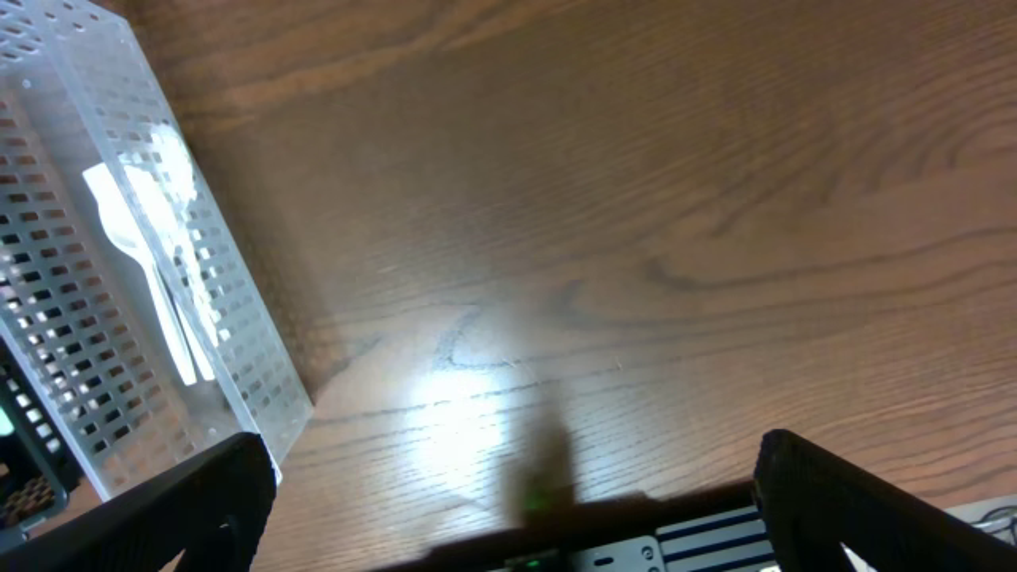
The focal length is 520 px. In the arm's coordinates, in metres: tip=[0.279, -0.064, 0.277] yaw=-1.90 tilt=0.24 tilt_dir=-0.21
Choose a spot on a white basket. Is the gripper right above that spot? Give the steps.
White basket: pixel (86, 116)
Where the gripper would land: (517, 256)
Gap right in the picture ~ -0.238 m
Gap up in the picture ~ 0.088 m
Picture right, in the arm's axes = (cos(yaw), sin(yaw)) = (cos(-1.90), sin(-1.90)) = (-0.323, -0.946)
Picture up, in the arm's axes = (-sin(yaw), cos(yaw)) = (0.946, -0.323)
Move = gap right * picture right + gap up * picture up = -0.238 * (-0.323, -0.946) + 0.088 * (0.946, -0.323) = (0.160, 0.197) m
New position = tip + move = (0.279, -0.064) + (0.160, 0.197) = (0.439, 0.133) m
Length of the move = sqrt(0.160**2 + 0.197**2) = 0.254 m
Lined up (within 0.02 m)? 0.254 >= 0.02, so no
